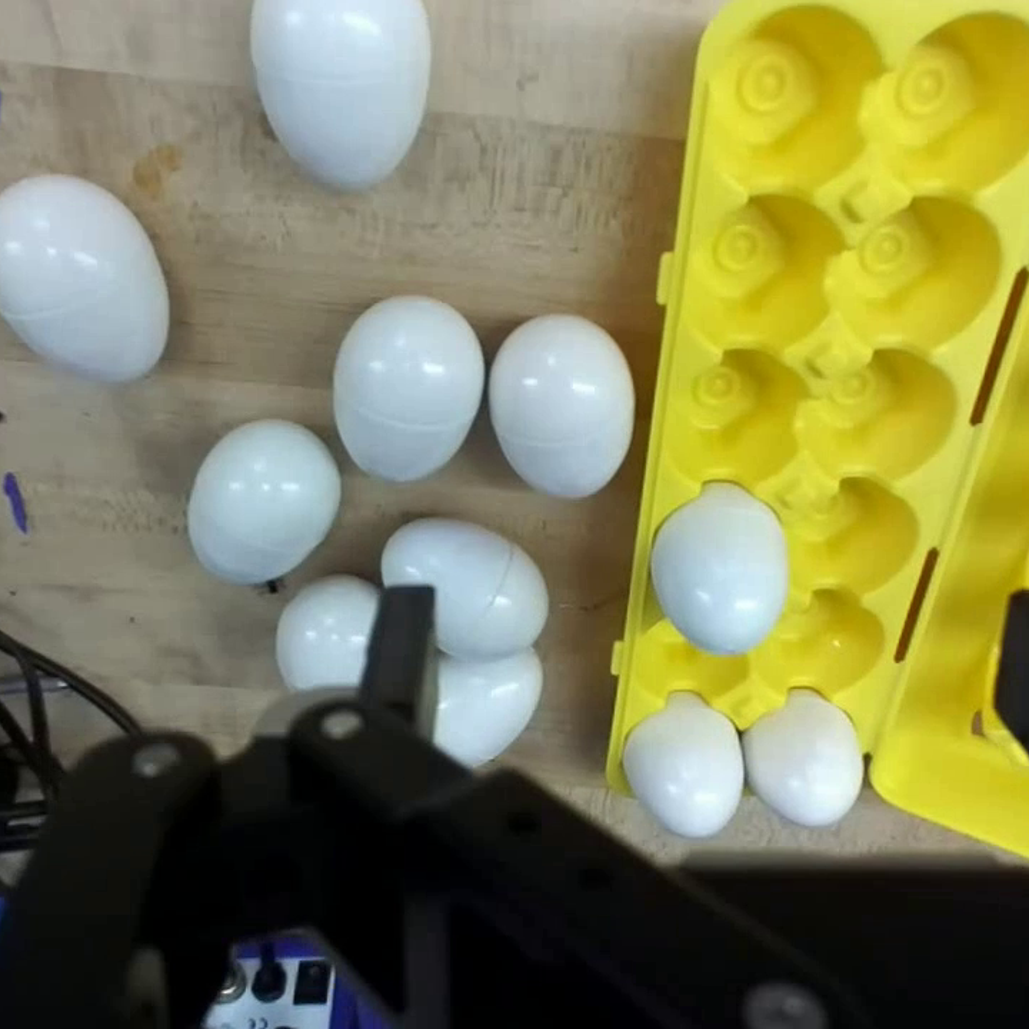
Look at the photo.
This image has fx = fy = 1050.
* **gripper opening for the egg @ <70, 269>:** 44mm.
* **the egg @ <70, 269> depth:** 282mm.
